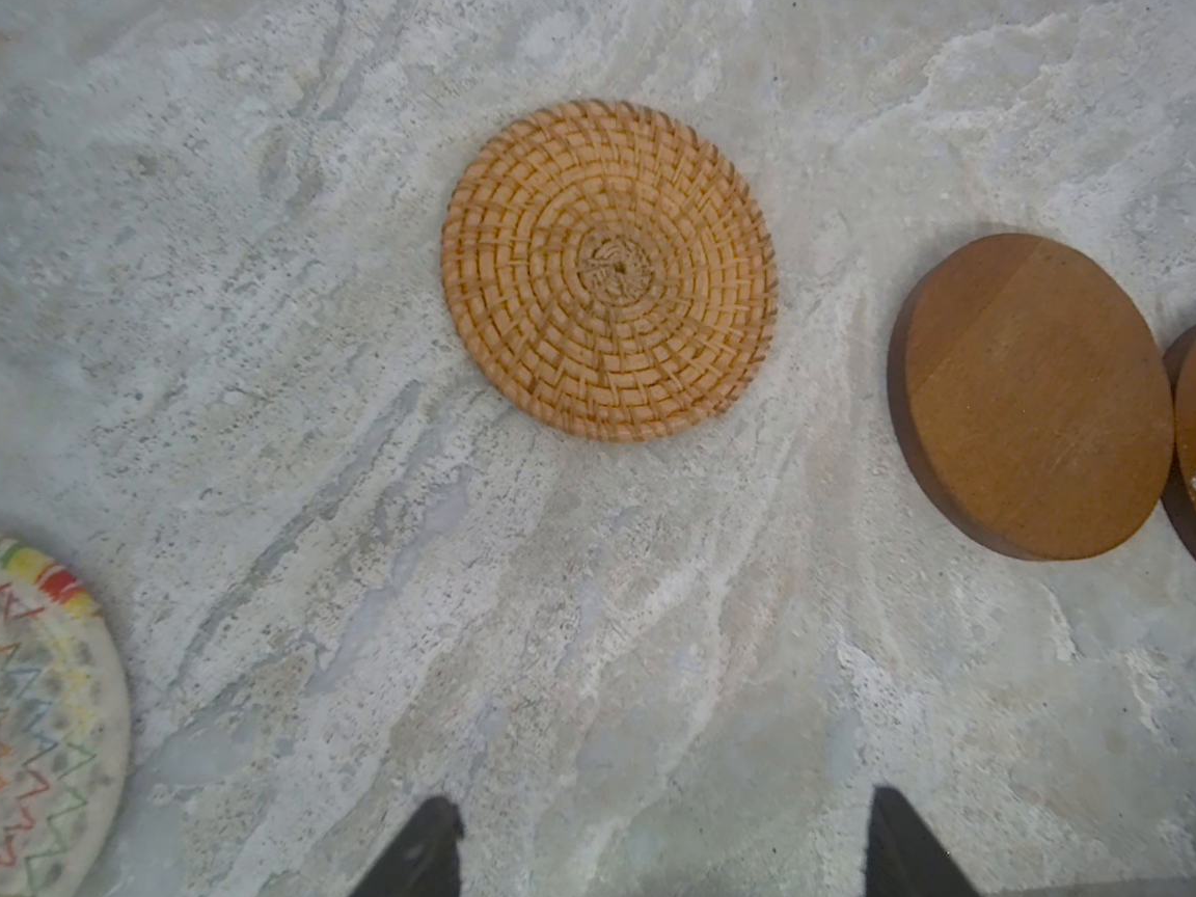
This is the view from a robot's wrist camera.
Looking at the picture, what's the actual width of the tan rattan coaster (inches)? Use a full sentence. Measured across, the tan rattan coaster comes to 4.1in.
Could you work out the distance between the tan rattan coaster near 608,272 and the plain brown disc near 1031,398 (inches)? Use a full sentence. The Euclidean distance from the tan rattan coaster near 608,272 to the plain brown disc near 1031,398 measures 5.9in.
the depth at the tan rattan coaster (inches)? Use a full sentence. In camera coordinates, the tan rattan coaster has a depth of 8.6in.
